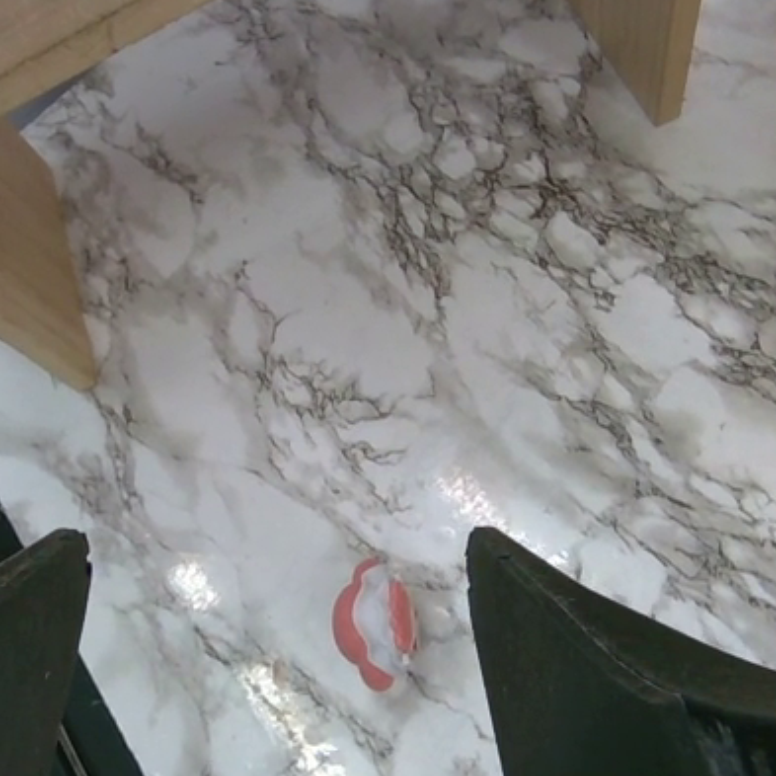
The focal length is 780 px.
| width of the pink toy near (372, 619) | 0.037 meters. |
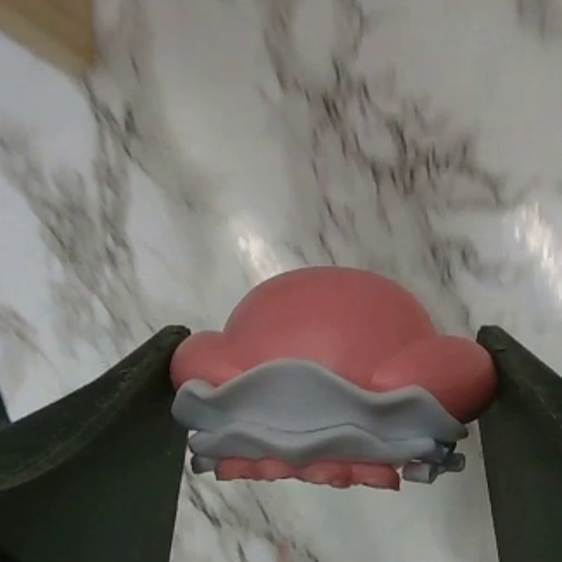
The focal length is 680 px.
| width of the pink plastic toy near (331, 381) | 0.037 meters. |
